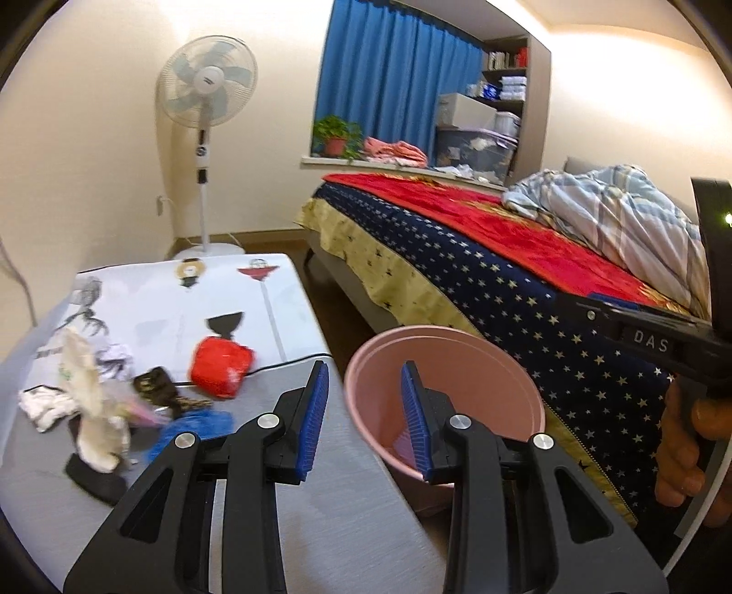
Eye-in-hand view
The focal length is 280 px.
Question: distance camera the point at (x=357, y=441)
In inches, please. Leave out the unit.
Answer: 8.9

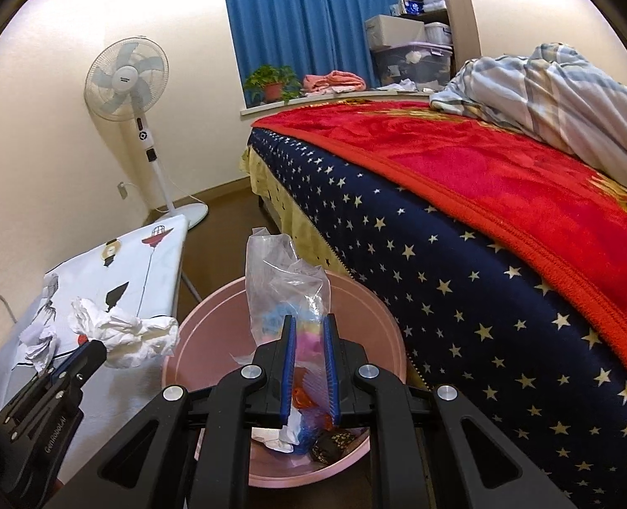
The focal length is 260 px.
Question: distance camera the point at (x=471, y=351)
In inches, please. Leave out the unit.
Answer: 5.0

